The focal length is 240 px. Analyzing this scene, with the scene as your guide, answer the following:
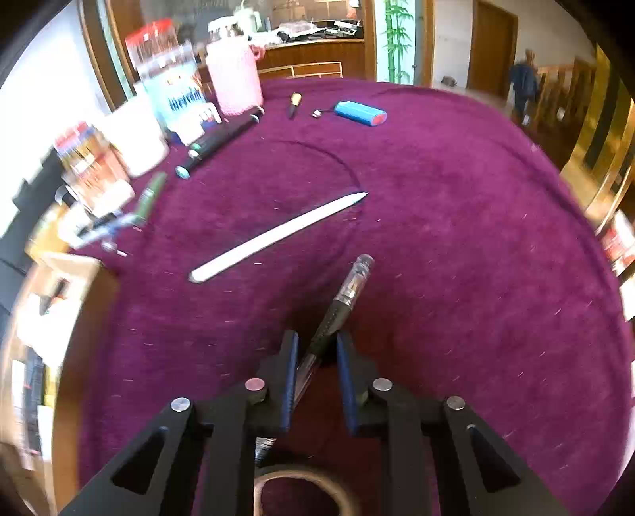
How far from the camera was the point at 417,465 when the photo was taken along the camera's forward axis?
0.139ft

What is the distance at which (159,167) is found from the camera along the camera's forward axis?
0.278 metres

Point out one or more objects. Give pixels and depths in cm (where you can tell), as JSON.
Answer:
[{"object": "blue lighter", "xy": [359, 113], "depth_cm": 26.9}, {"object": "pink cup", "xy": [233, 77], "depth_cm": 27.9}, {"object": "clear cap", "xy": [345, 294]}, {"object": "white stick", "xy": [277, 236], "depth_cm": 17.3}, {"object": "long black marker", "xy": [220, 141], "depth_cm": 26.9}]

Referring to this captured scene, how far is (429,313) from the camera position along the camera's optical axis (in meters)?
0.134

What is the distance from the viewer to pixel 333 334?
0.125m

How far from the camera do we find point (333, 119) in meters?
0.288

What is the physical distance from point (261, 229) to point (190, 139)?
0.860 ft

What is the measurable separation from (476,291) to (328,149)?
8.01 inches

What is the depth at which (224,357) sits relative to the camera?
0.432 feet

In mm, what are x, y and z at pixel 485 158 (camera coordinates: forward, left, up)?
(222, -213, 142)

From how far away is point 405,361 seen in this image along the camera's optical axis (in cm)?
12.1

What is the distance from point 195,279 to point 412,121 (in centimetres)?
33.6

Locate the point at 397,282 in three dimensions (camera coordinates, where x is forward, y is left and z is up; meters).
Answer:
(0.148, -0.053, -0.005)

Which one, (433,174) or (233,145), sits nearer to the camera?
(433,174)

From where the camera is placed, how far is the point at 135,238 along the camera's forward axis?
0.655ft

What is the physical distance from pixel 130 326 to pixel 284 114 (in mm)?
345

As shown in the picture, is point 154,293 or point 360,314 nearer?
point 360,314

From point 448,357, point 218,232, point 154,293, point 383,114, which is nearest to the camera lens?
point 448,357
